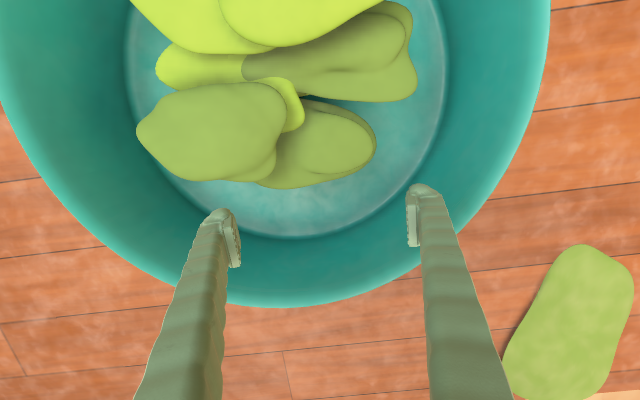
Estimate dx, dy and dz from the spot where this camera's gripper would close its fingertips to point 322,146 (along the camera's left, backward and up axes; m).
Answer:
(-0.002, -0.106, 0.083)

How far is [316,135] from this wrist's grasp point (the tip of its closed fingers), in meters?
0.140

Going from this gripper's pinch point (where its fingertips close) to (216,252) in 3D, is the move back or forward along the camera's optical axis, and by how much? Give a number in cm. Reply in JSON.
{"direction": "back", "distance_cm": 7.1}

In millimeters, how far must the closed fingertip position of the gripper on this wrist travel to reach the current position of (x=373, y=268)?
142

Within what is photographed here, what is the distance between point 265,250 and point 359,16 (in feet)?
1.120

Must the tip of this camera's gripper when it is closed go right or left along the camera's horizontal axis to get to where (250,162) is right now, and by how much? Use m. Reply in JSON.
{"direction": "left", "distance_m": 0.081}

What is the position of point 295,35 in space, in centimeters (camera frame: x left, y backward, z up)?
(2.3, -26.0, 15.8)

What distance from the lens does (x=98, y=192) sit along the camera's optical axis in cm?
32.8

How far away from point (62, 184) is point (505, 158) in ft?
1.549

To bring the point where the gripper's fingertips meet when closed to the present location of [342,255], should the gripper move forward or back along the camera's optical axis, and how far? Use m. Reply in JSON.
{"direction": "forward", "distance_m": 0.166}

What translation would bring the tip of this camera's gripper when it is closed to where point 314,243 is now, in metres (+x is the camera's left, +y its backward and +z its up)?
(0.010, -0.227, -0.058)

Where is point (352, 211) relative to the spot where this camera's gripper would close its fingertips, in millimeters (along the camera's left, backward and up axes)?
(-56, -244, -5)

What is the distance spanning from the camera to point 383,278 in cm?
32.0

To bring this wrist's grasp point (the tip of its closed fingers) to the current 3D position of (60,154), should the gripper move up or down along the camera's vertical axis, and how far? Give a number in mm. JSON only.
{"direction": "up", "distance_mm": 66}

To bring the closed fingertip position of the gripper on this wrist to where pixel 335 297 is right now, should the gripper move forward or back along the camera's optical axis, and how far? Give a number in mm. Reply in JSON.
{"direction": "forward", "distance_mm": 93}

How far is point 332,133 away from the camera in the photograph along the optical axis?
335 mm

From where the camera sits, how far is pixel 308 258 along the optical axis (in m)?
0.416

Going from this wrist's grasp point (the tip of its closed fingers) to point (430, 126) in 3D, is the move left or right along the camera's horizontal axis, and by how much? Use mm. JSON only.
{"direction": "right", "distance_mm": 176}

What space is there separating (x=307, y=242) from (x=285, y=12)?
0.329 m

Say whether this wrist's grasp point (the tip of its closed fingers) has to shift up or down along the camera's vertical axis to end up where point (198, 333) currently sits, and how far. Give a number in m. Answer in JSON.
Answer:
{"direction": "down", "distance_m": 0.031}
